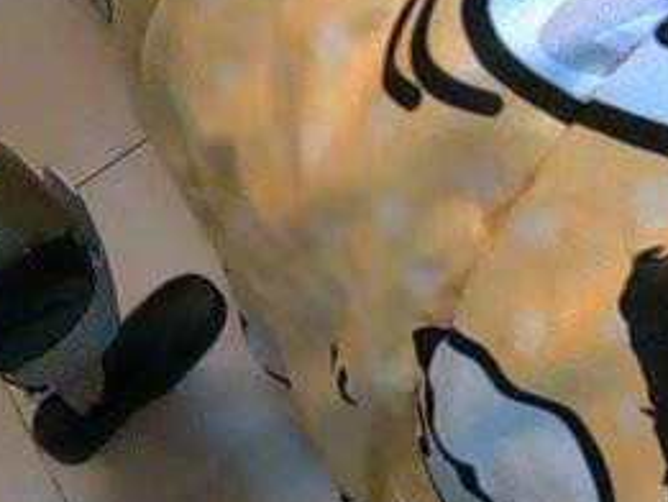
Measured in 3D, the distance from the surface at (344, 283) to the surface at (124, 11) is 14.8 cm.
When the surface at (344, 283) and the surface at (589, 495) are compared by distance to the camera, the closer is the surface at (589, 495).
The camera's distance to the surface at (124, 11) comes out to 36.7 cm.
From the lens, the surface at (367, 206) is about 25.7 cm away.
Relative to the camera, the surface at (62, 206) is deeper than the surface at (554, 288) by 27.9 cm.
